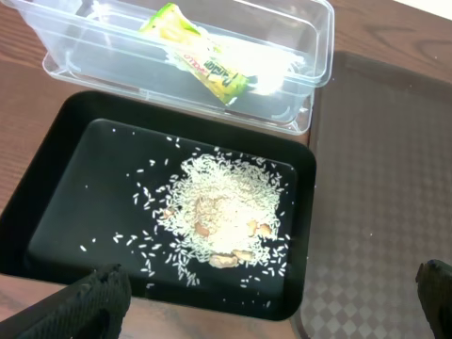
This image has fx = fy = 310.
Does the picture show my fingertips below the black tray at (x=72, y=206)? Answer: yes
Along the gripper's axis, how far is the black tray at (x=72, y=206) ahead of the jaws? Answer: 0.185 m
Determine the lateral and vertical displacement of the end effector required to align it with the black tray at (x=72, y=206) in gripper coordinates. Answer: left: 0.200 m / down: 0.094 m
